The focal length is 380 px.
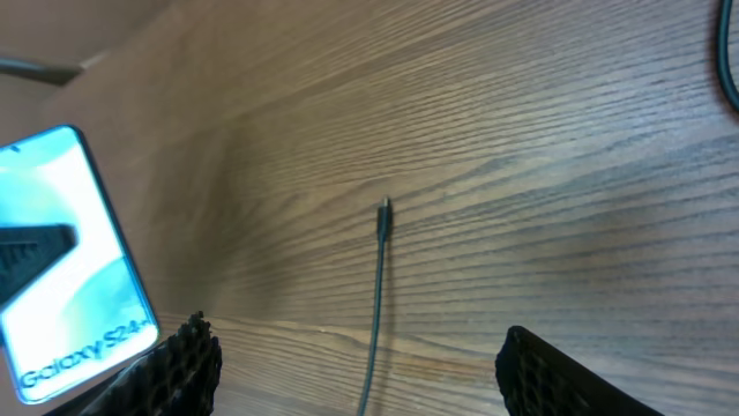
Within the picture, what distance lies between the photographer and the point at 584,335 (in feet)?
0.713

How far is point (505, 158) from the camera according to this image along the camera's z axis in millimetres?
238

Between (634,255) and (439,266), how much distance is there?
0.115m

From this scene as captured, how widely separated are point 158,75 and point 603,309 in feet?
1.715

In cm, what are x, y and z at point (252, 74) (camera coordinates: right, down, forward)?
(-11.3, -13.0, 37.0)

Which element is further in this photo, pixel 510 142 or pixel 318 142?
pixel 318 142

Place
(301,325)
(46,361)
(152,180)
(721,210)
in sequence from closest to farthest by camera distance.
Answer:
1. (721,210)
2. (46,361)
3. (301,325)
4. (152,180)

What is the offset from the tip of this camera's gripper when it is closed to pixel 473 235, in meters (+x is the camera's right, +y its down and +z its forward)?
(0.073, -0.015, 0.157)

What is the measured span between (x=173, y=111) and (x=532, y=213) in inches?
16.60

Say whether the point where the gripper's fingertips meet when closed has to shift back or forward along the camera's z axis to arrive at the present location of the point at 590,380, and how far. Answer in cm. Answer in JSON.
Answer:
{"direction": "back", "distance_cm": 2.9}

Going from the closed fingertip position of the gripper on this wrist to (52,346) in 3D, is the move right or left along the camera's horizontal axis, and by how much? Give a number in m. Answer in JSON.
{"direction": "left", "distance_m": 0.180}

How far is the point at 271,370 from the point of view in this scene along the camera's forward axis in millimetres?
375

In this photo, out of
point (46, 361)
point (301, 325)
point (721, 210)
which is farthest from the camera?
point (301, 325)

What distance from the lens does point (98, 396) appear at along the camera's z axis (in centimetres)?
5.9

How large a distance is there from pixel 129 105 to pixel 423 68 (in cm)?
44.6

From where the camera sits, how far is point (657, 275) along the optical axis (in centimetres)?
19.7

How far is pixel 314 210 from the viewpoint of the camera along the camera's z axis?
0.332 m

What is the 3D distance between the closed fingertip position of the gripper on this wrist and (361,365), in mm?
237

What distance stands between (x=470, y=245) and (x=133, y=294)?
215 millimetres

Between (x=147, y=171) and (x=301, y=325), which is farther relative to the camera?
(x=147, y=171)

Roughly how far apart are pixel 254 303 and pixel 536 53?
1.086 feet

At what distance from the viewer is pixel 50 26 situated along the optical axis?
606 millimetres

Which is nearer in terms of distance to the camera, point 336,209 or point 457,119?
point 457,119

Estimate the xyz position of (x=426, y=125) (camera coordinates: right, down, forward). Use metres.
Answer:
(0.043, -0.057, 0.267)

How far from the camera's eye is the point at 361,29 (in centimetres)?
29.5

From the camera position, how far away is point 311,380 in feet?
1.132

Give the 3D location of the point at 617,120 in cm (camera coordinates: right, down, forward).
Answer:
(13.8, -4.7, 20.4)
